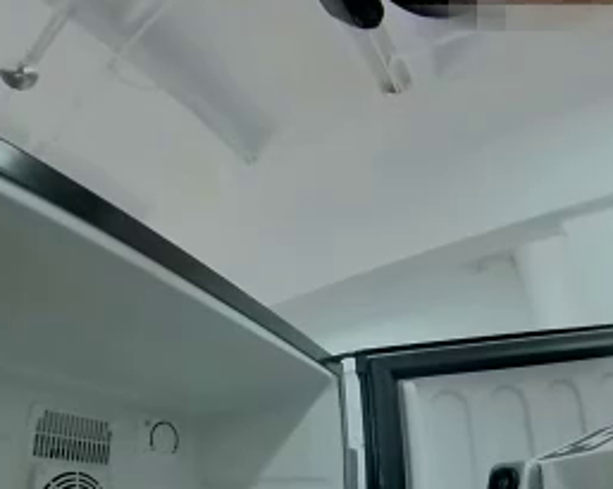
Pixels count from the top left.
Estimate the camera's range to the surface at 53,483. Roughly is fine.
0.2 m
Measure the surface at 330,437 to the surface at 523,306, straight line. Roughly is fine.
3.5 m
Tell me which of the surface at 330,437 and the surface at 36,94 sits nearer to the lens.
the surface at 330,437
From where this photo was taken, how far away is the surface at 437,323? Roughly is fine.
3.3 m
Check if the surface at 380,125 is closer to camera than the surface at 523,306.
yes
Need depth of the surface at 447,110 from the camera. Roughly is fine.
2.5 m
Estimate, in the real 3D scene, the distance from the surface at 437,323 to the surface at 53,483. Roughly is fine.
3.5 m
